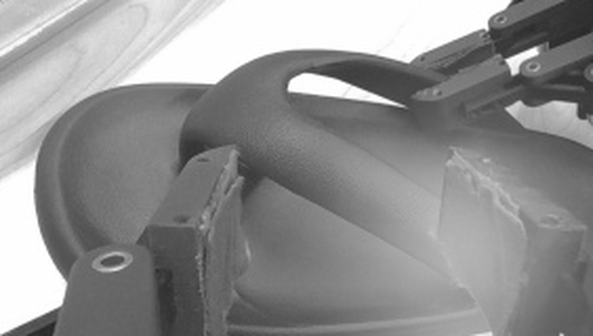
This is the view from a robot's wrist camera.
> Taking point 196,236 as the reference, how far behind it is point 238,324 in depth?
3.4 inches farther.
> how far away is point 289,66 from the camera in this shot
About 6.7 inches from the camera.
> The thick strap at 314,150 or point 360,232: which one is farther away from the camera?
Point 360,232 is the farther one.
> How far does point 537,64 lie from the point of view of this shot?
About 7.4 inches.
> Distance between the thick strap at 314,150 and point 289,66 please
My estimate is 1.5 inches.
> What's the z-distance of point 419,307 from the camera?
Its depth is about 7.1 inches.
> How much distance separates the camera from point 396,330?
It's roughly 6.8 inches from the lens.
